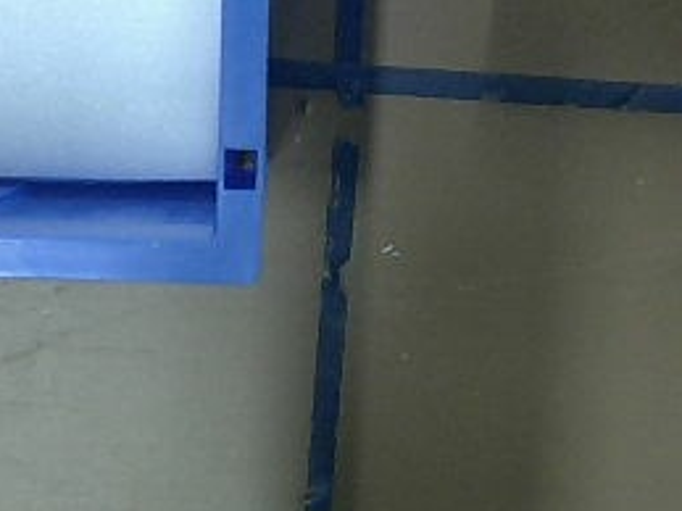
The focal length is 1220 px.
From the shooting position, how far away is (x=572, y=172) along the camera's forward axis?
1.501 ft

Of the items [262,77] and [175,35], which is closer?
[262,77]

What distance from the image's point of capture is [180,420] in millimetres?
461

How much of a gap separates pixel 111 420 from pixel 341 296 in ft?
0.326

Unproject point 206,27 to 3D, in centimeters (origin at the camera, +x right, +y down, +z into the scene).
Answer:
(-4.5, -7.5, 41.5)

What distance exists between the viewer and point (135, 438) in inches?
18.14

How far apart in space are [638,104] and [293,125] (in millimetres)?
127

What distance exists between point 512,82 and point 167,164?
5.10 inches

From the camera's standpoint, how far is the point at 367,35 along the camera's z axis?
1.469ft

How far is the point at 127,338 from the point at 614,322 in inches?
7.27

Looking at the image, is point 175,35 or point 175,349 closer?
point 175,35

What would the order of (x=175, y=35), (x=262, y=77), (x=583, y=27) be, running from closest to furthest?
(x=262, y=77) < (x=175, y=35) < (x=583, y=27)

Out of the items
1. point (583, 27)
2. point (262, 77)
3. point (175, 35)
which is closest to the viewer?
point (262, 77)

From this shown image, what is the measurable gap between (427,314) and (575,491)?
92mm

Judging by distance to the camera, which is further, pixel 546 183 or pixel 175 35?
pixel 546 183

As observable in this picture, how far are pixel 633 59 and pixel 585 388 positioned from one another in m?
0.123

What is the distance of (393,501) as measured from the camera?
46.9 cm

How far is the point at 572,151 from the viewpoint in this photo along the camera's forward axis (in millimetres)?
457

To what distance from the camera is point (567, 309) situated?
464 millimetres

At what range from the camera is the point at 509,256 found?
460mm

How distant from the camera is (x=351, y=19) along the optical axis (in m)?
0.447

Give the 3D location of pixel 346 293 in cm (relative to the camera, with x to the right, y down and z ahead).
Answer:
(0.2, 1.4, 45.9)

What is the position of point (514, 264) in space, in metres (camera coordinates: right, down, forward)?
(0.065, 0.004, 0.461)
